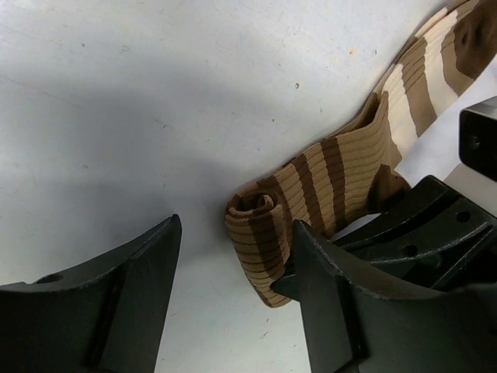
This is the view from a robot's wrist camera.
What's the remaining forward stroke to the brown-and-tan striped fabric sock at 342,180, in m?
0.049
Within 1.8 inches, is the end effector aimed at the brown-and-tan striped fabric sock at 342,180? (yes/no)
no
